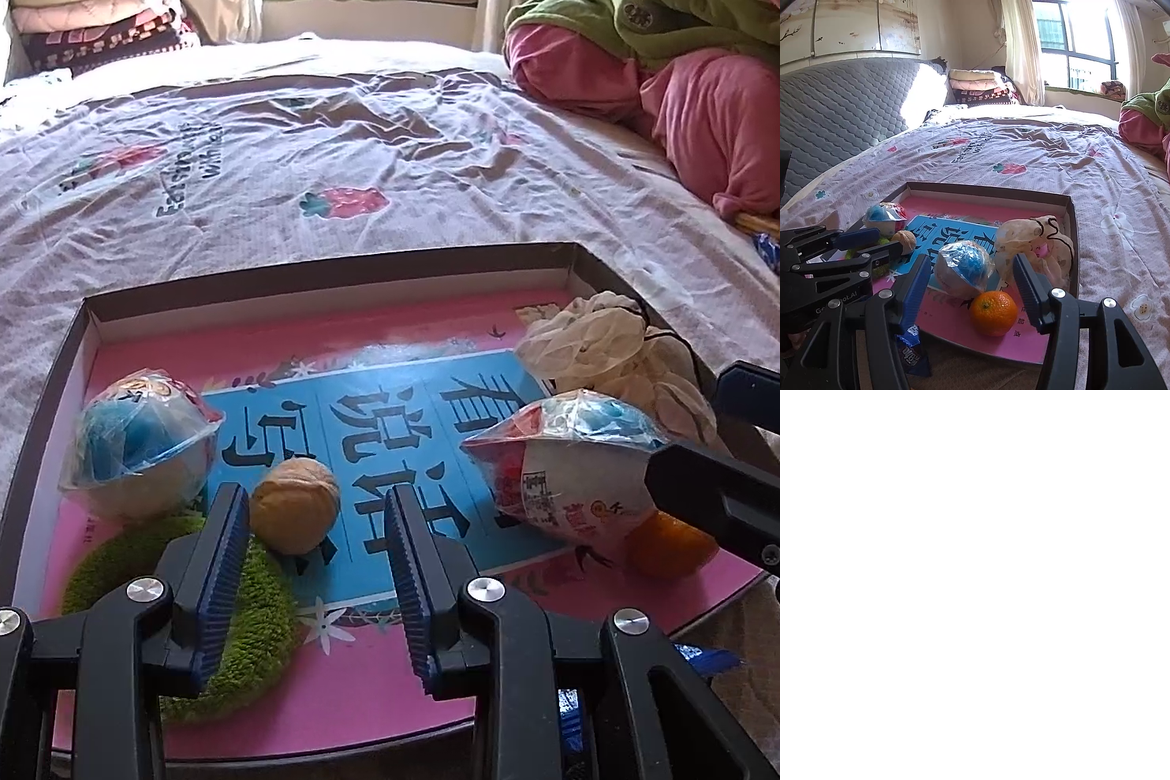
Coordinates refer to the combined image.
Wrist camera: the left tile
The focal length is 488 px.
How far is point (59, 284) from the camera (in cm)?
30.4
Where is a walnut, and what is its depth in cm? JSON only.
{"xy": [294, 510], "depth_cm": 14.8}
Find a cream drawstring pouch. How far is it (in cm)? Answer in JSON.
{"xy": [606, 351], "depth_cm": 17.6}
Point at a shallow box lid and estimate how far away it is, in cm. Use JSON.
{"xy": [329, 279], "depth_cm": 26.8}
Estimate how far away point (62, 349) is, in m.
0.215
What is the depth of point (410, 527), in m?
0.101
